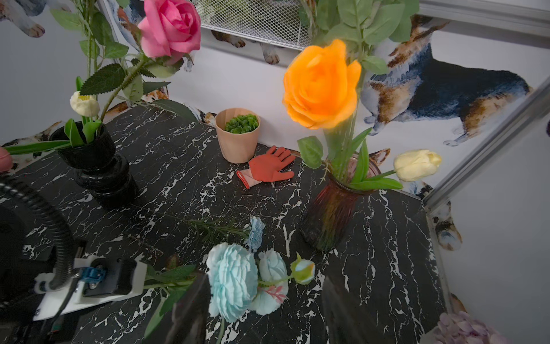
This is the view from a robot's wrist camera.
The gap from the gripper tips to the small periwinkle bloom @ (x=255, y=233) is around 335 millimeters.
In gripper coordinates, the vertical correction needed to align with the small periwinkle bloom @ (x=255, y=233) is 209 millimeters down.
